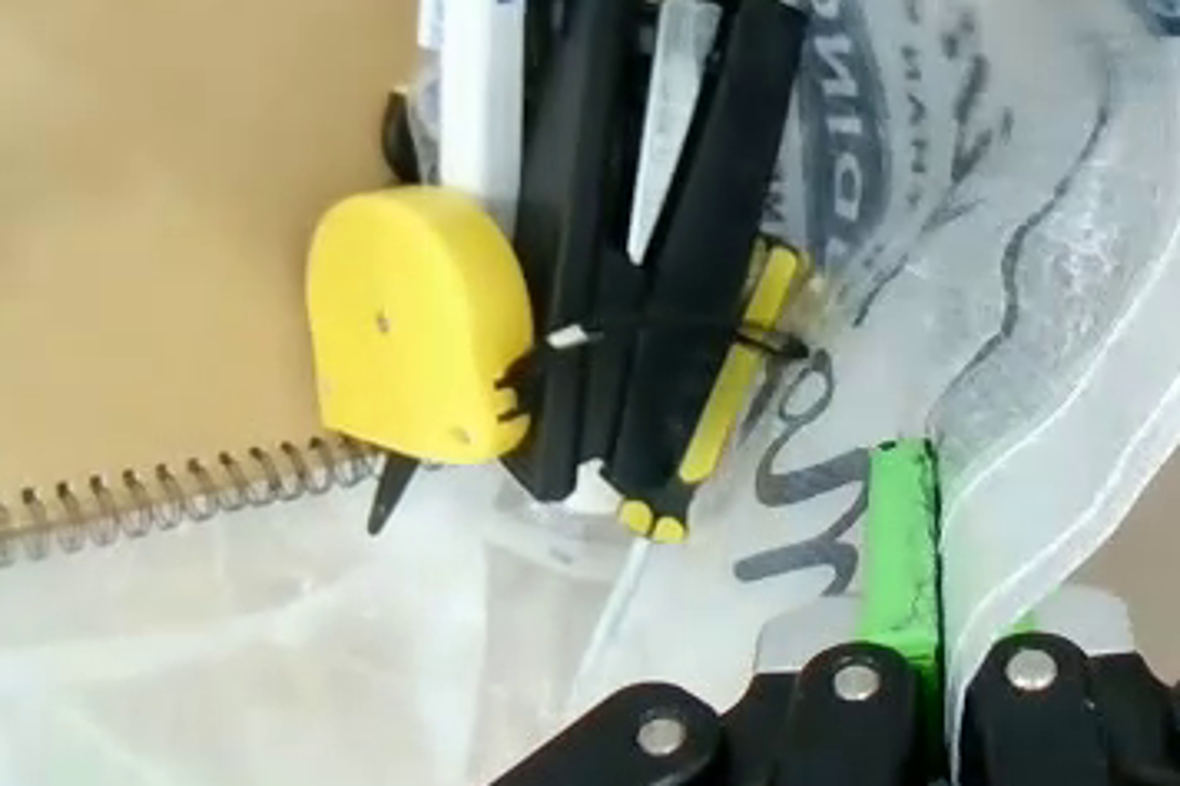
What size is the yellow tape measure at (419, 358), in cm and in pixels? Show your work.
True size ≈ 6.6 cm
Edges: (419, 187), (419, 462)
Apparent size = 462 − 187 = 275 px
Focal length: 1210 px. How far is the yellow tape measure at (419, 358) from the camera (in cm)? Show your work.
Distance = focal length × true size / apparent size = 1210 × 6.6 / 275 = 29.0 cm
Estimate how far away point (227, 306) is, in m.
0.277
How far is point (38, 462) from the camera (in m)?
0.242
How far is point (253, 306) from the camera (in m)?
0.282
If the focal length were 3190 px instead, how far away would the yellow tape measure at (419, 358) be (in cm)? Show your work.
Distance = focal length × true size / apparent size = 3190 × 6.6 / 275 = 76.6 cm
